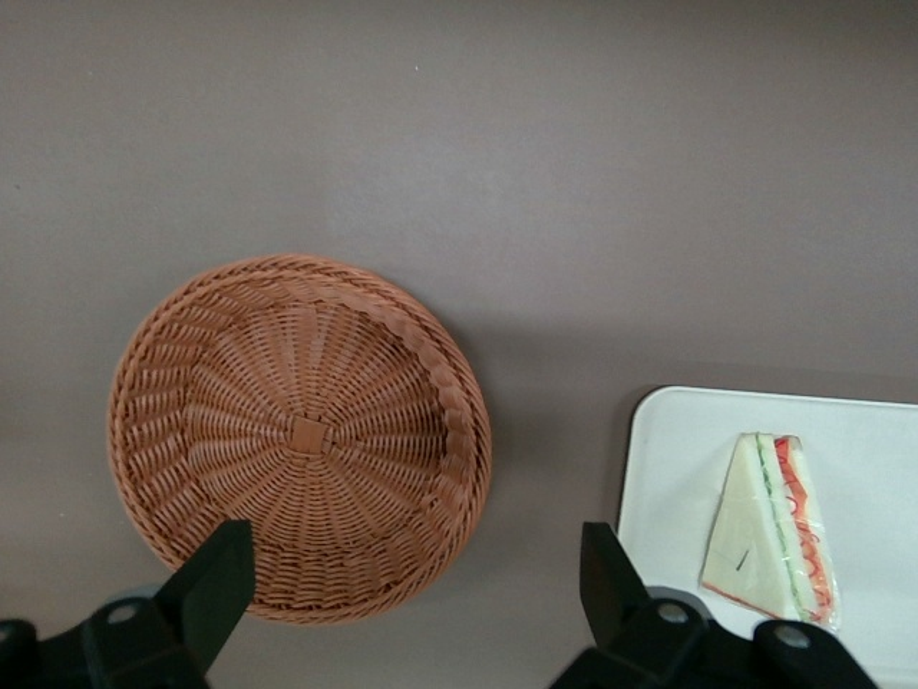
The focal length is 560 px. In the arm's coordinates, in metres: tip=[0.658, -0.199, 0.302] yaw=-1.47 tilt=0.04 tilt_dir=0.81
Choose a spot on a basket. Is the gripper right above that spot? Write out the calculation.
Basket: pixel (291, 395)
Going straight down, the gripper lands at: (452, 377)
Gap right in the image: about -0.133 m
Gap up in the image: about -0.023 m
Image right, in the arm's axes = (cos(yaw), sin(yaw)) = (cos(-1.47), sin(-1.47)) = (0.101, -0.995)
Image up, in the arm's axes = (-sin(yaw), cos(yaw)) = (0.995, 0.101)
Move = gap right * image right + gap up * image up = -0.133 * (0.101, -0.995) + (-0.023) * (0.995, 0.101) = (-0.036, 0.130) m
New position = tip + move = (0.658, -0.199) + (-0.036, 0.130) = (0.622, -0.069) m
Distance to move = sqrt((-0.036)^2 + 0.130^2) = 0.135 m
Lined up (within 0.02 m)? 0.135 >= 0.02, so no
